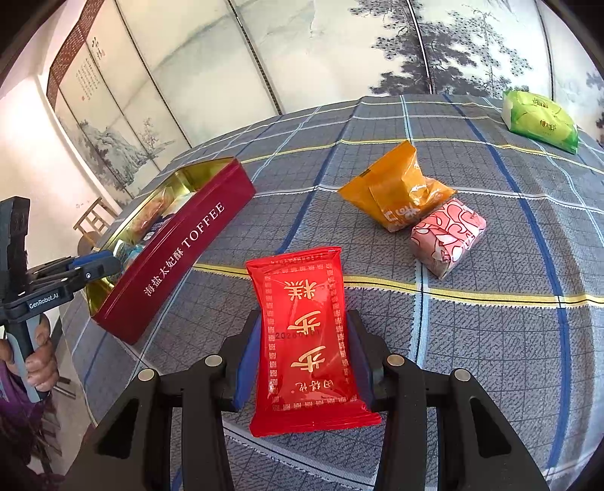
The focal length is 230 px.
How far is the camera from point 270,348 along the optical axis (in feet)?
0.35

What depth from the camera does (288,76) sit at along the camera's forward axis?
57.1 centimetres

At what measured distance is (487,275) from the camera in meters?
0.11

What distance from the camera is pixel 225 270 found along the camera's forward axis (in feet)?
0.65

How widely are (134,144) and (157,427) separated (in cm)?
162.1

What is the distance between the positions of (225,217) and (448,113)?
39.3 centimetres

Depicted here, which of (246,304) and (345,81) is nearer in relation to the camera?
(246,304)

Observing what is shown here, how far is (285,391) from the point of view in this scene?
0.312 feet

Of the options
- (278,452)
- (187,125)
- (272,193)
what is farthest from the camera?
(187,125)

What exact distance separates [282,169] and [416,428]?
0.30 m

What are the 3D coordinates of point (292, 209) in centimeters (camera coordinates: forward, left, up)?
(22.3, 1.0, 4.5)

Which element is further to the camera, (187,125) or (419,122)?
(187,125)

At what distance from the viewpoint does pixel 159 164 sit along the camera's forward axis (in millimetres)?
1152

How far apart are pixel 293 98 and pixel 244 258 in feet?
2.23

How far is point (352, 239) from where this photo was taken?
0.17m

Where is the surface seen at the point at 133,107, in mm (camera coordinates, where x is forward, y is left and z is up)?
(808, 919, 803)

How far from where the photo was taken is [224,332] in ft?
0.50

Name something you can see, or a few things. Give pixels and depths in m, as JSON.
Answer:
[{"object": "red packet", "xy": [305, 332], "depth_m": 0.110}]
